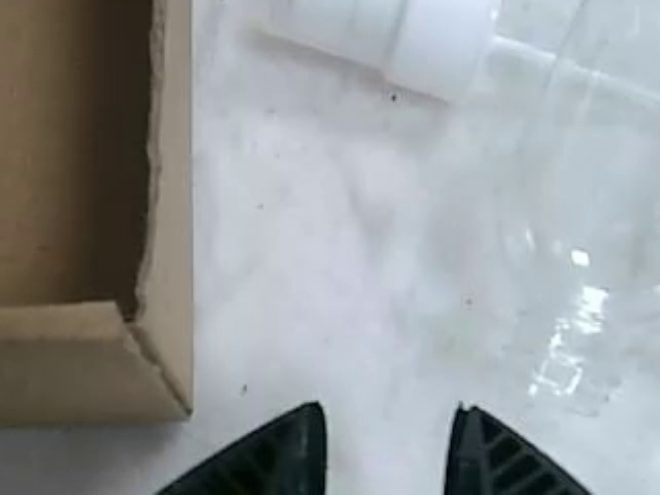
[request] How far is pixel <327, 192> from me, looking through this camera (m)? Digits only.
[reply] 0.184
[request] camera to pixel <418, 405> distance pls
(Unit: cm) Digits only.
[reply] 16.6
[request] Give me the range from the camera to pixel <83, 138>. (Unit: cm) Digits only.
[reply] 18.5
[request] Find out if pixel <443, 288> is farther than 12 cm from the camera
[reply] yep
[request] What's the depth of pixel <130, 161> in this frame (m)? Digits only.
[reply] 0.183
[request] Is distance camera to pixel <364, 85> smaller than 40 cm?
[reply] yep
